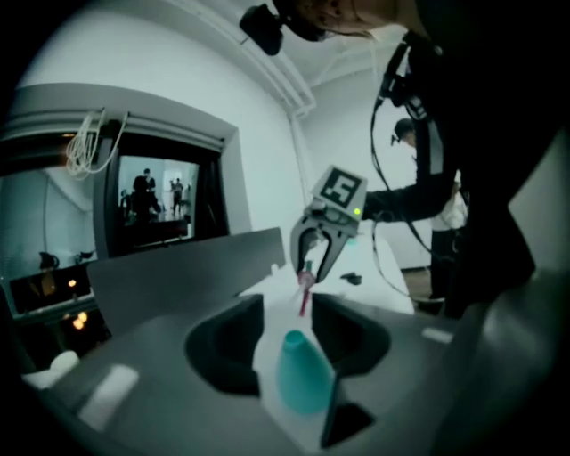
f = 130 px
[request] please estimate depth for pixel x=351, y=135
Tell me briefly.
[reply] The camera sees pixel x=351, y=135 at a depth of 1.53 m.
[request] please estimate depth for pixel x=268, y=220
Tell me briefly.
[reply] The camera sees pixel x=268, y=220 at a depth of 0.99 m.
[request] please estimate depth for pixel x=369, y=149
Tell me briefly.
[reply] The camera sees pixel x=369, y=149 at a depth of 1.45 m.
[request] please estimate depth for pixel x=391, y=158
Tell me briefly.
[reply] The camera sees pixel x=391, y=158 at a depth of 1.30 m.
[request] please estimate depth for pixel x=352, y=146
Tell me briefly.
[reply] The camera sees pixel x=352, y=146 at a depth of 1.56 m.
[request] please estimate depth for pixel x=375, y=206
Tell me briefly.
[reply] The camera sees pixel x=375, y=206 at a depth of 0.26 m.
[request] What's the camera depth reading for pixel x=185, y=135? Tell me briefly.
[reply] Pixel x=185, y=135 appears at a camera distance of 0.65 m.
